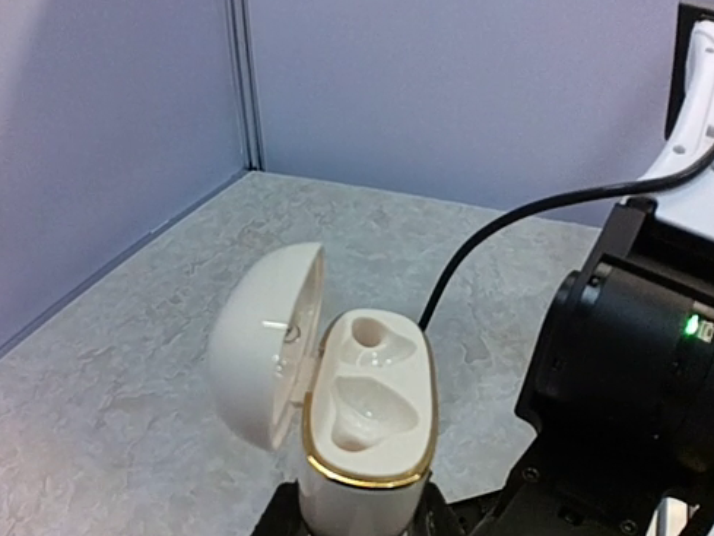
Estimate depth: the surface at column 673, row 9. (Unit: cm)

55.0

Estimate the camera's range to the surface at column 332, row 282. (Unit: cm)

62.6

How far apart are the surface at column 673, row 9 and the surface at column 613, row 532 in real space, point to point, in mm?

731

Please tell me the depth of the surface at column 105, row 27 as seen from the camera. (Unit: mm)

585

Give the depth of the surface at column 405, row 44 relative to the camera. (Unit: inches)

29.8

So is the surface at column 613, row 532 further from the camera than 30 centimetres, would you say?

no

